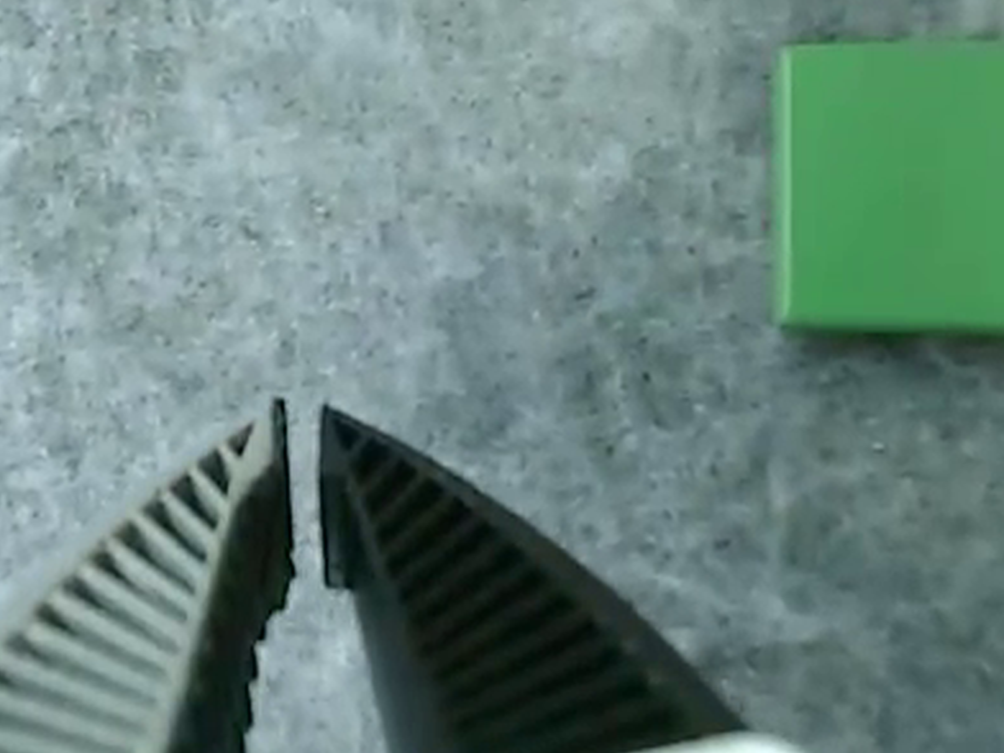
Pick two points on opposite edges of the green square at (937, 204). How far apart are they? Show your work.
True span ≈ 3.3 cm
Edge pixels: (937, 42), (937, 331)
Span in pixels = 331 - 42 = 289 px
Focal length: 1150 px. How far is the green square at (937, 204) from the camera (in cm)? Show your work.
Depth = focal length × true span / span in pixels = 1150 × 3.3 / 289 = 13.1 cm
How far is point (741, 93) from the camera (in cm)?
14.4
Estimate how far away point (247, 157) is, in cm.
15.6
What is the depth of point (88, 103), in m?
0.161
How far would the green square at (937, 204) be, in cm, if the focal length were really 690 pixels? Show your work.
Depth = focal length × true span / span in pixels = 690 × 3.3 / 289 = 7.9 cm
